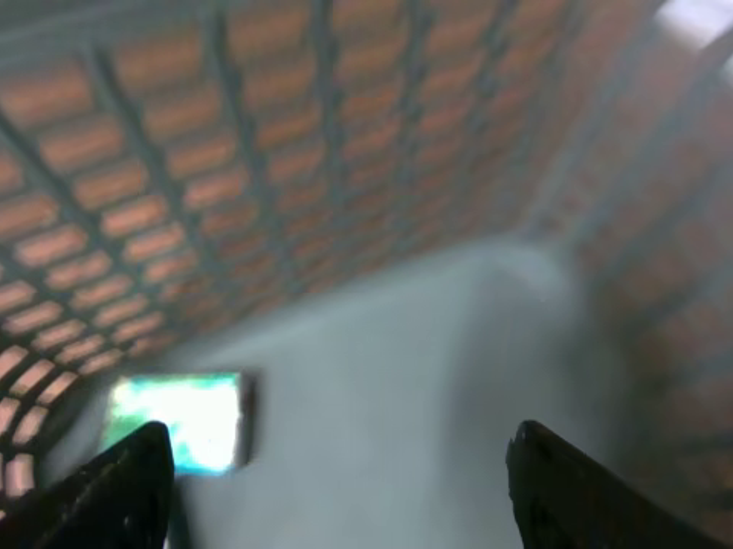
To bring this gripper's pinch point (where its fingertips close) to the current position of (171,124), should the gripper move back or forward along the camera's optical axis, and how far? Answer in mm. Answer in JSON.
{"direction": "forward", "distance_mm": 72}

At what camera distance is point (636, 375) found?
307mm

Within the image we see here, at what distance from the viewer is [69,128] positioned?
153 mm

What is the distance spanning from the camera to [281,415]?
299mm

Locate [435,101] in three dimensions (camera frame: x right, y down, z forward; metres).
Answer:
(0.028, -0.072, 0.209)

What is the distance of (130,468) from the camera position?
0.07 m

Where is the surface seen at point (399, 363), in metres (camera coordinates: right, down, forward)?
(0.020, 0.056, 0.312)

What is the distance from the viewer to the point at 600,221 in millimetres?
302

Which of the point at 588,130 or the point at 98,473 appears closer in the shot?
the point at 98,473

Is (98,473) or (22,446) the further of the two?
(22,446)

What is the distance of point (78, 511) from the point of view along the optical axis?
0.06 m

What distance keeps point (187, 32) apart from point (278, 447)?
23.0 centimetres

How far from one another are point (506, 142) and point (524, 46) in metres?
0.06

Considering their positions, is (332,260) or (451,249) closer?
(332,260)

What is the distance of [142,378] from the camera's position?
11.75 inches

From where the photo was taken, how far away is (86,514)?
6.1 cm

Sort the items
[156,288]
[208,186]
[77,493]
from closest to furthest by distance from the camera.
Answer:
[77,493]
[208,186]
[156,288]

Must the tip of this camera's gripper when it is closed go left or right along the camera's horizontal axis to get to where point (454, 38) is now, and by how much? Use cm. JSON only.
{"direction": "right", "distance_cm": 3.9}

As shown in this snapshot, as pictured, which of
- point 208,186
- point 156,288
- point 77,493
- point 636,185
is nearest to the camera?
point 77,493

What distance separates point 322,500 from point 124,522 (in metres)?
0.23

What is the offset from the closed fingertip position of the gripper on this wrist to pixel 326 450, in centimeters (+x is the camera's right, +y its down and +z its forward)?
(-1.7, 7.1, 19.7)

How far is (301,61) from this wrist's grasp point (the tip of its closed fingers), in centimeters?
12.9

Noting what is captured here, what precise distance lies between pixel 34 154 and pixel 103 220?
1.63 inches

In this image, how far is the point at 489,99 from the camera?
22.2cm

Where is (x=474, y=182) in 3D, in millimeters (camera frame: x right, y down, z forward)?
(58, -51, 276)

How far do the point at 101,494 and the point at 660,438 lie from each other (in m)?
0.31

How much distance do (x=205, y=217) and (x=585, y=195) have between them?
21.7cm
